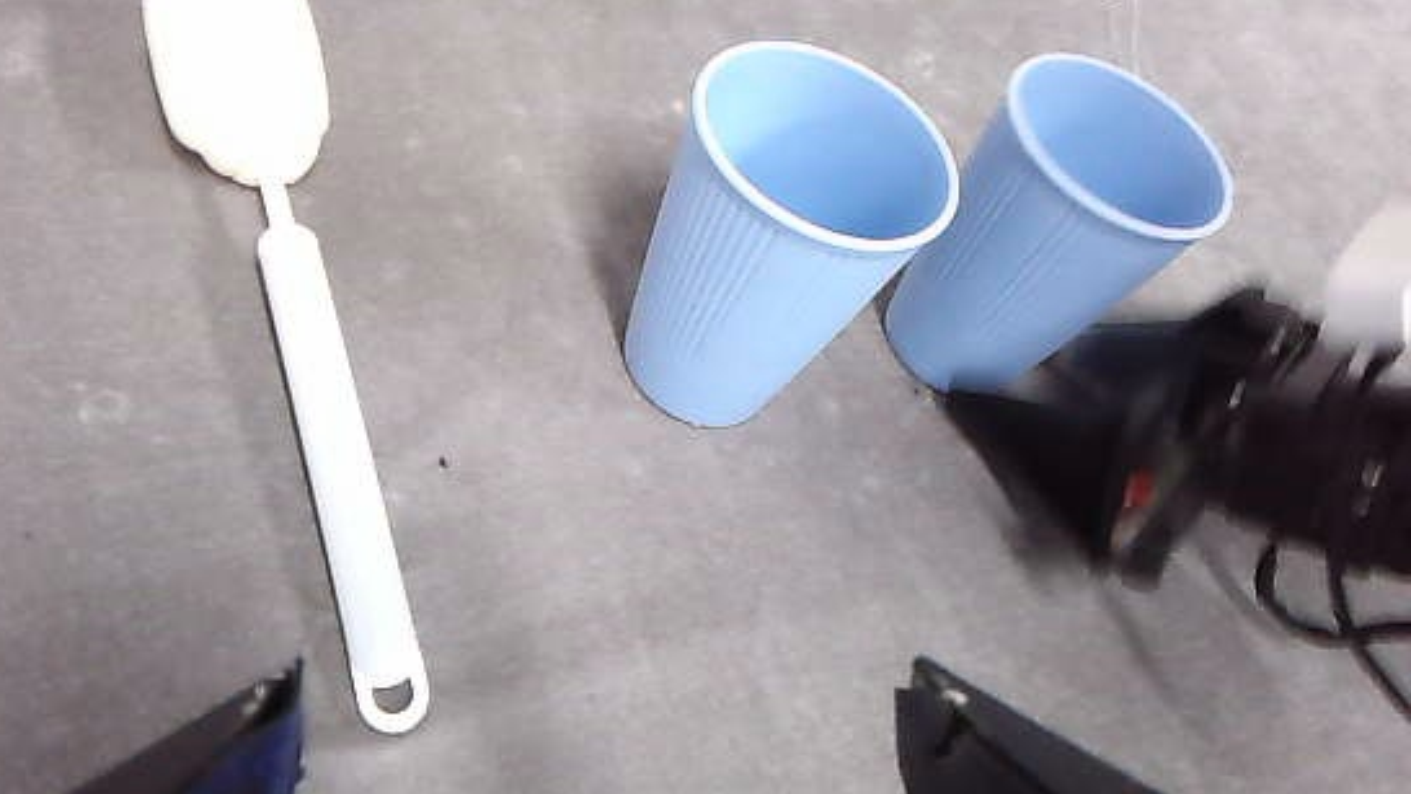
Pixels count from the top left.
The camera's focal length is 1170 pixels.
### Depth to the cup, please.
37 centimeters.

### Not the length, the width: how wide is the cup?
7 centimeters.

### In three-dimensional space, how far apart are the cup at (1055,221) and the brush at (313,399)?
24 centimeters.

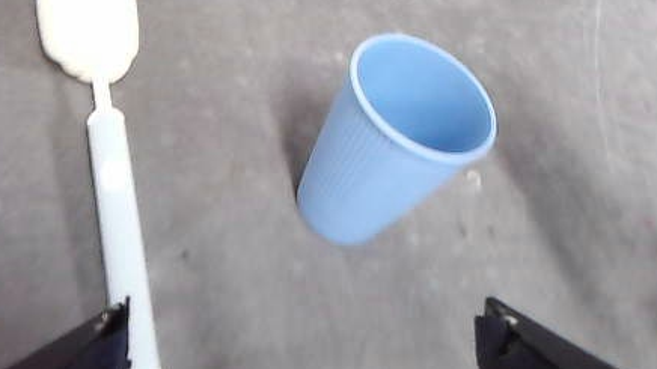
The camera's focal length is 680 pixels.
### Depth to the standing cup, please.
32 centimeters.

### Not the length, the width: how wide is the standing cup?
7 centimeters.

